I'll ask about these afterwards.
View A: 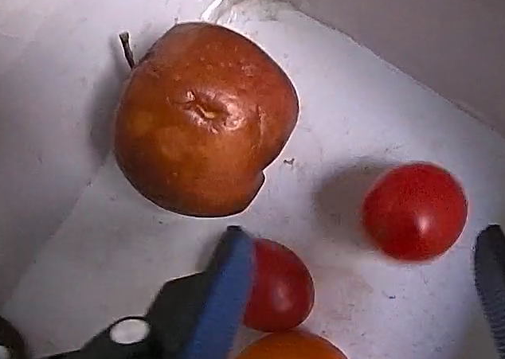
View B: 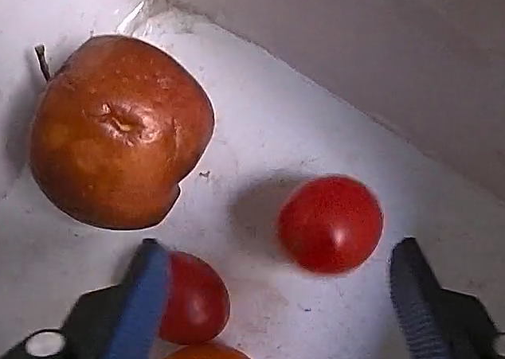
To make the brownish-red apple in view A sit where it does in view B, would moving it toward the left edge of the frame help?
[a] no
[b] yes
[b] yes
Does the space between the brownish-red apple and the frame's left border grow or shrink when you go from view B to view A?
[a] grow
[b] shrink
[a] grow
